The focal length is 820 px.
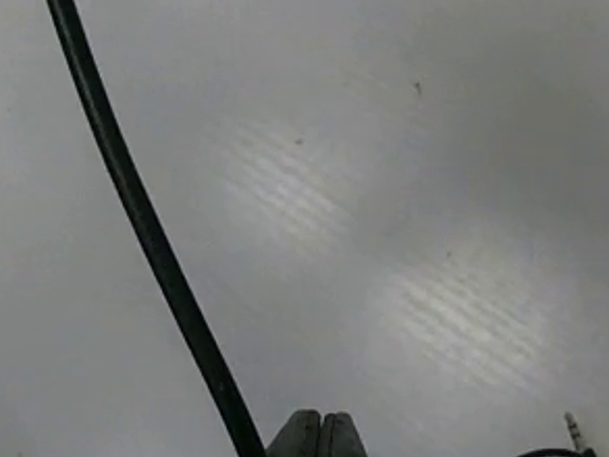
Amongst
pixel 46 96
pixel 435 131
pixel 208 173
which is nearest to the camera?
pixel 435 131

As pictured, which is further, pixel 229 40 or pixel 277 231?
pixel 229 40

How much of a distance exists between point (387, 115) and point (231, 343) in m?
0.110

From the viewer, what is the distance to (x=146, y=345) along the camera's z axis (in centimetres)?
34.0

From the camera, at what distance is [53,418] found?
13.65 inches

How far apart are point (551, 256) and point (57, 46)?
24.4cm

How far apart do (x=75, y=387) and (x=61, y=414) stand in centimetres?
1.3

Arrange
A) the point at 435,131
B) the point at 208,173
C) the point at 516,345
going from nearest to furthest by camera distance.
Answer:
1. the point at 516,345
2. the point at 435,131
3. the point at 208,173

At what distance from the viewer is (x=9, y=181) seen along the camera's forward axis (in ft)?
1.260

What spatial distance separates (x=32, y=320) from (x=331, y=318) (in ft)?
0.452

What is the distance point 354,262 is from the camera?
0.319m

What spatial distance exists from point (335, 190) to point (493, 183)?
62 mm

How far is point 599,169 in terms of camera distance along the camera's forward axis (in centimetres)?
29.6

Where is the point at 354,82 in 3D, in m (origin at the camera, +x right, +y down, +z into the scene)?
(0.021, -0.058, 0.338)

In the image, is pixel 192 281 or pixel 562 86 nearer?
pixel 562 86

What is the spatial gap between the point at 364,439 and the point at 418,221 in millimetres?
86

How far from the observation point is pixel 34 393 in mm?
353

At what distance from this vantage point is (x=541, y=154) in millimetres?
305

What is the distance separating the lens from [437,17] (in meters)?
0.333

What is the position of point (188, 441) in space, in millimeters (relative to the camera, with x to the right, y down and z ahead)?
(-47, 86, 323)

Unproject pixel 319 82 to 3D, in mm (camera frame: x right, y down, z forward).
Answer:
(6, -59, 344)

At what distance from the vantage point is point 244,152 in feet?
1.140
